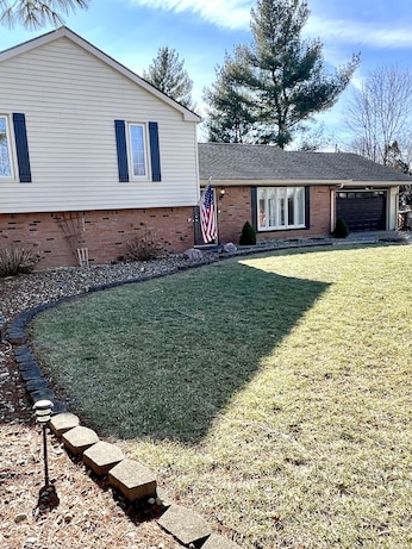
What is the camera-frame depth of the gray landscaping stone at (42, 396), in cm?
358.6
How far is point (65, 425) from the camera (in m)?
3.06
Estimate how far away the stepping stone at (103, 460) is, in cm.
257.8
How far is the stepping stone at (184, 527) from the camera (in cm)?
203.7
